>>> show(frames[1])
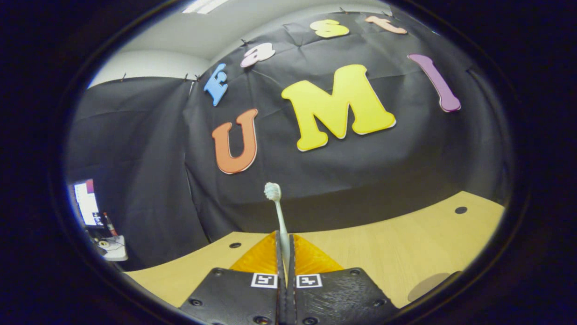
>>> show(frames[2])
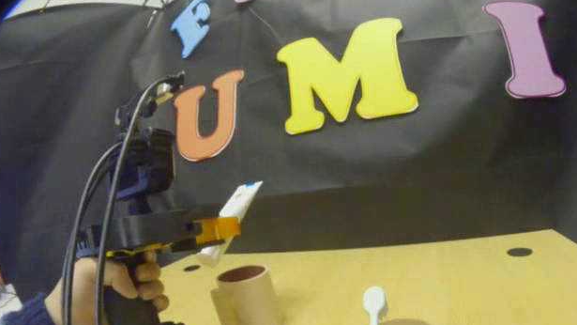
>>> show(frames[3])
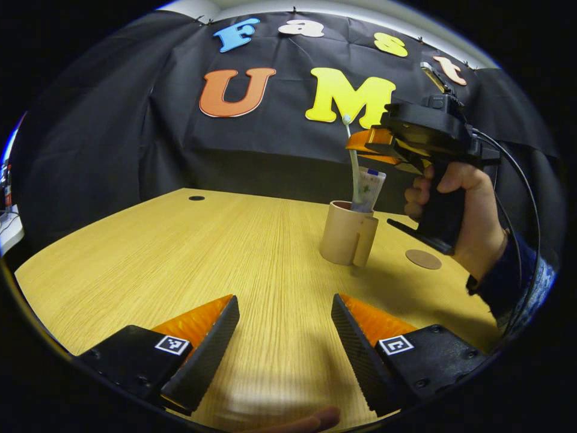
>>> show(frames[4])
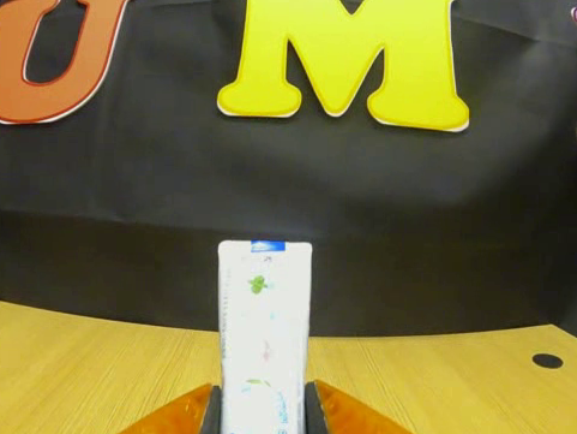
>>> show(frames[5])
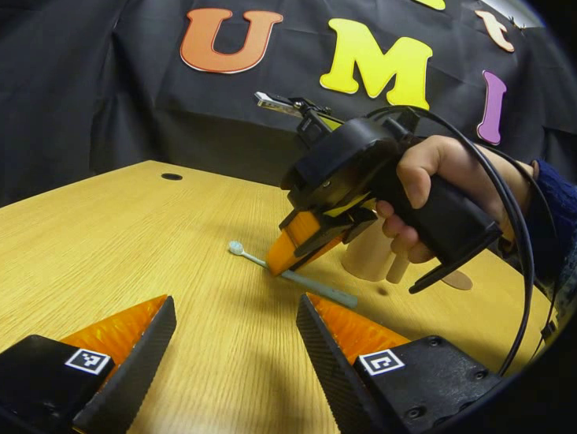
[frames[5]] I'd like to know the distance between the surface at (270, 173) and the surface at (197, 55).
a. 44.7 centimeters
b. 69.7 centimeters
a
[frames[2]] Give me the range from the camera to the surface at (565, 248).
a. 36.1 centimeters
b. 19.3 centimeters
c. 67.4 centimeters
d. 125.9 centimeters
a
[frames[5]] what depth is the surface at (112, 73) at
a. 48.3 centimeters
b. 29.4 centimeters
a
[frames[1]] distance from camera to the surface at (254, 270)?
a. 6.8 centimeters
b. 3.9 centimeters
a
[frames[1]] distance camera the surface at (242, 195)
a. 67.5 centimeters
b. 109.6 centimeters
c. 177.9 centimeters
a
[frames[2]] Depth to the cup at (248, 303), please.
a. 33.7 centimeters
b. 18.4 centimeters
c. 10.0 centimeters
a
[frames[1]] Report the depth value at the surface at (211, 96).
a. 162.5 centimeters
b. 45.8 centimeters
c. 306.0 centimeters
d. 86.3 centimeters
d
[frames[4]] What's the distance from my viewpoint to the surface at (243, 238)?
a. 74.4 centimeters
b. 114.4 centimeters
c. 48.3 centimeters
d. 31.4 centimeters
c
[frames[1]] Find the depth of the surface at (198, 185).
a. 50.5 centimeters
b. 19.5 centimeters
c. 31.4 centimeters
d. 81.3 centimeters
d
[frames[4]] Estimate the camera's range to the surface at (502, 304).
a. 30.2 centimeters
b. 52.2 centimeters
b
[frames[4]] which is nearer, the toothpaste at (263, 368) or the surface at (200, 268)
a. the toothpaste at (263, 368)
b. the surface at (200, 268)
a
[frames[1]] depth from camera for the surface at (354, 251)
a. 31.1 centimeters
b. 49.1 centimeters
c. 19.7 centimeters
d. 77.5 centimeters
a
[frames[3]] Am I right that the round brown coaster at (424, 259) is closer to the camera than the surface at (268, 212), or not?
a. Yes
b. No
a
